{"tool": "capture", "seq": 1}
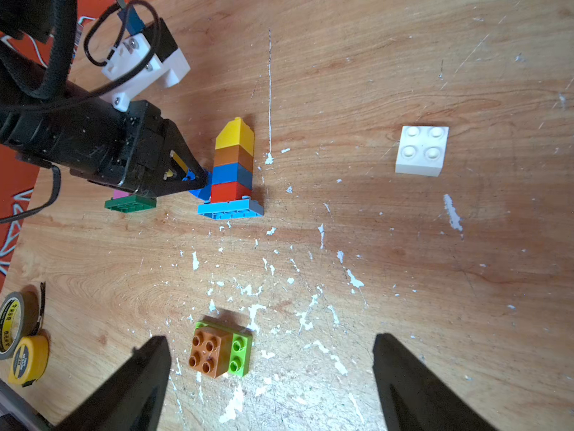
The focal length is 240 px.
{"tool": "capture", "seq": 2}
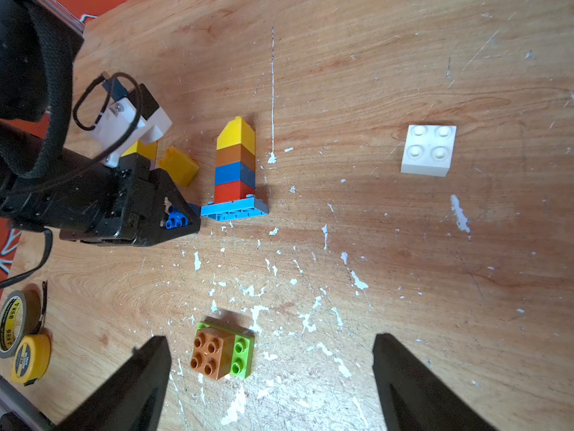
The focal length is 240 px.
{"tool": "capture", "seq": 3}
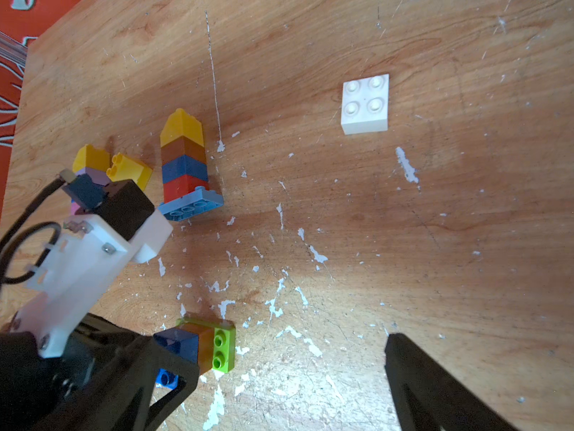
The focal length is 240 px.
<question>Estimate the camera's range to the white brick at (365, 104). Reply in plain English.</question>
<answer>The range from the camera to the white brick at (365, 104) is 18.0 centimeters.</answer>
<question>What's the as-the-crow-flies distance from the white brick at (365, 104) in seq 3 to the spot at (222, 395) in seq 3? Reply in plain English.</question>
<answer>The direct distance between the white brick at (365, 104) in seq 3 and the spot at (222, 395) in seq 3 works out to 25.4 centimeters.</answer>
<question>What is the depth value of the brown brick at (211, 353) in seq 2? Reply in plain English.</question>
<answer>The camera sees the brown brick at (211, 353) in seq 2 at a depth of 21.2 centimeters.</answer>
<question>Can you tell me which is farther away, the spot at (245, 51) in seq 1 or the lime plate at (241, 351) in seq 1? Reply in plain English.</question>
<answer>Of the spot at (245, 51) in seq 1 and the lime plate at (241, 351) in seq 1, the one farther from the camera is the spot at (245, 51) in seq 1.</answer>
